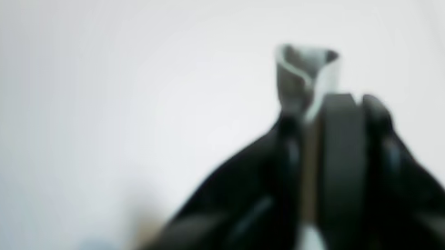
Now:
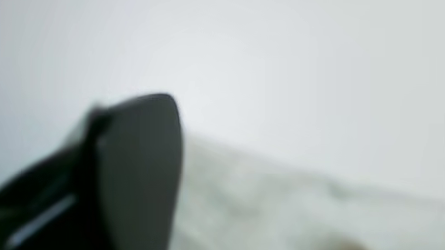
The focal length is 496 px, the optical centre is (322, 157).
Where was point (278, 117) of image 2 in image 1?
out of view
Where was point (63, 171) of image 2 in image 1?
on the gripper
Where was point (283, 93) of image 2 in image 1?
out of view
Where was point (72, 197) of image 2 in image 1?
on the gripper
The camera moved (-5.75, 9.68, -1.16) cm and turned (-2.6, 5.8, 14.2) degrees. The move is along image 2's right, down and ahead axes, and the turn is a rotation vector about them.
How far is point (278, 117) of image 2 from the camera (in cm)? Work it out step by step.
In image 1: out of view, so can't triangulate
Estimated depth ≈ 19.3 cm
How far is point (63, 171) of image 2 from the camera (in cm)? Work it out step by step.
In image 1: it moves with the camera, so can't triangulate
Estimated depth ≈ 7.5 cm
